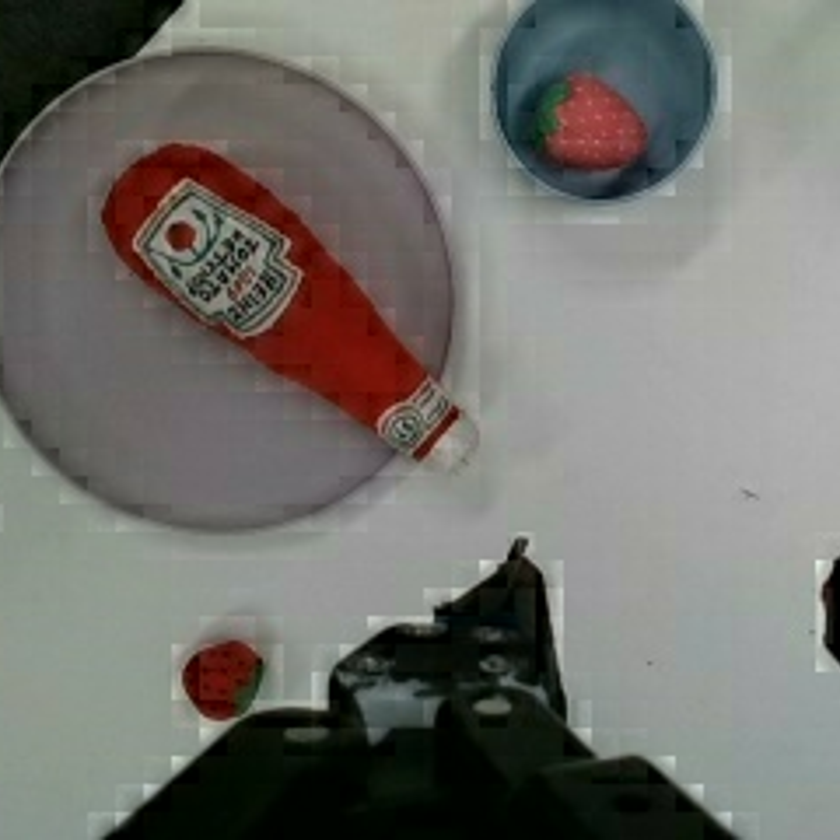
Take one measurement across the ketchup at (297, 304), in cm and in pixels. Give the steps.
Actual span ≈ 21.2 cm
Edge pixels: (124, 174), (474, 437)
Span in pixels = √((474 − 124)² + (437 − 174)²) = 438 px
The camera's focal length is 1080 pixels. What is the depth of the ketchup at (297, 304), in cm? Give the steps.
Depth = focal length × actual span ÷ span in pixels = 1080 × 21.2 ÷ 438 = 52.3 cm
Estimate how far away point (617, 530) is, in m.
0.58
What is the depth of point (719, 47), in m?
0.58
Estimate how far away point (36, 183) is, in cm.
53.1
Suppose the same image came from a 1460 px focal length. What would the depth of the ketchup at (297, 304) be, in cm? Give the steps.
Depth = focal length × actual span ÷ span in pixels = 1460 × 21.2 ÷ 438 = 70.7 cm
